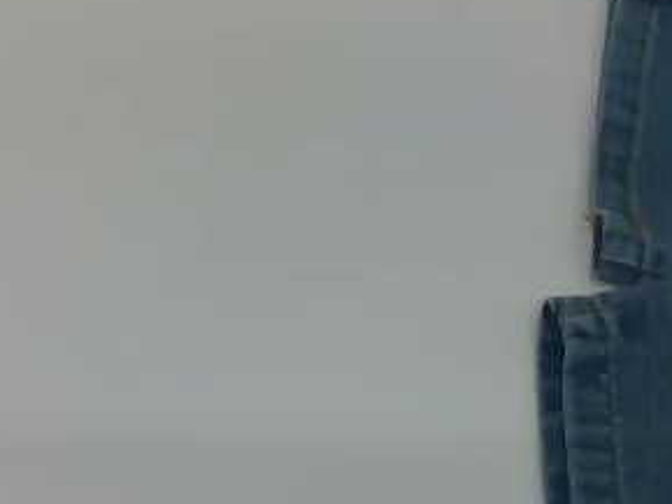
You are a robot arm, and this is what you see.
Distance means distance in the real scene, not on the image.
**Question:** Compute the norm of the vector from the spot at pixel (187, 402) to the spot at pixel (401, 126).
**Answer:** approx. 16.4 centimetres

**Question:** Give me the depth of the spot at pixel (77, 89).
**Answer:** approx. 62.2 centimetres

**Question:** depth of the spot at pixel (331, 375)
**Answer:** approx. 51.9 centimetres

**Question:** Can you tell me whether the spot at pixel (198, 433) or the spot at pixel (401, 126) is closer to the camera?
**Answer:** the spot at pixel (198, 433)

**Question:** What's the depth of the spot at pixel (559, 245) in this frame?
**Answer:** approx. 56.1 centimetres

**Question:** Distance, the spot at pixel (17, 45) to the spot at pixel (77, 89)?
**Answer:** approx. 4.0 centimetres

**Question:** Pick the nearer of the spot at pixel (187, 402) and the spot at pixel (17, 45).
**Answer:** the spot at pixel (187, 402)

